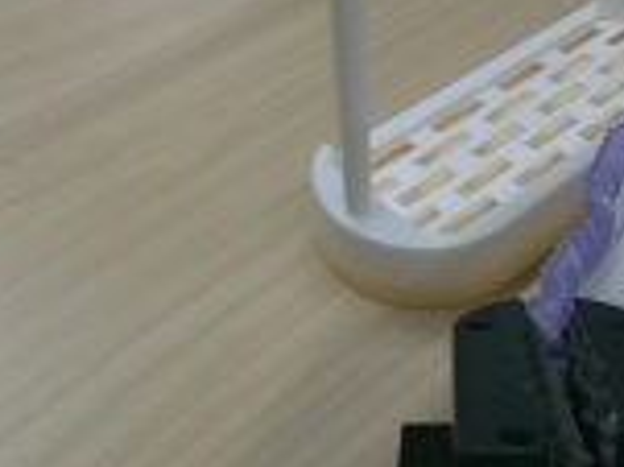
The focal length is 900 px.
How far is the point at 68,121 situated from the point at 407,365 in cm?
15.8

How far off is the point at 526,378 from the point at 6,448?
183 millimetres

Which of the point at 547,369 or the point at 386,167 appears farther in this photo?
the point at 386,167

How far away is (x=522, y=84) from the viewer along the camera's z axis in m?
0.304

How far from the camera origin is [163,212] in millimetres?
294

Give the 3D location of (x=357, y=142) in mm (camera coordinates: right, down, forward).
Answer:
(12, -23, 229)

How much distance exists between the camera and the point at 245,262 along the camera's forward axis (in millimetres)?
275

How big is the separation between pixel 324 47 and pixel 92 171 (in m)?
0.099

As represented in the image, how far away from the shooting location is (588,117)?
28.9 centimetres

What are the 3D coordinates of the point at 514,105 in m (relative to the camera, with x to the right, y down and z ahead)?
(0.068, -0.043, 0.298)

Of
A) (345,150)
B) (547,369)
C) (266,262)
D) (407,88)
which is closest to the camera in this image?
(547,369)

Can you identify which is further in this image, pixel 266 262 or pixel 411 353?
pixel 266 262

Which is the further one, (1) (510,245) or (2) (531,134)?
(2) (531,134)

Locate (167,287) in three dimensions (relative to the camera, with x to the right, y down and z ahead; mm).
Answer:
(-40, 16, 271)

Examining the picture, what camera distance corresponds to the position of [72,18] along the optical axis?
37.9 cm

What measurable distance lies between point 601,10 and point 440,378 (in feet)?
0.550

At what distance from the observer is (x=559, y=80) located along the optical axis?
305mm

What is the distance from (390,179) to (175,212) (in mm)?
68

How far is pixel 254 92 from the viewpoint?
33.4cm

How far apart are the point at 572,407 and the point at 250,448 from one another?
0.496ft

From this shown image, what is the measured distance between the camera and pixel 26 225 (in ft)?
0.969

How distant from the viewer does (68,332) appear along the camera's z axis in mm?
262

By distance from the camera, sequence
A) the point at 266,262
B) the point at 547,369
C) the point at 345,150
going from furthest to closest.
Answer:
the point at 266,262
the point at 345,150
the point at 547,369
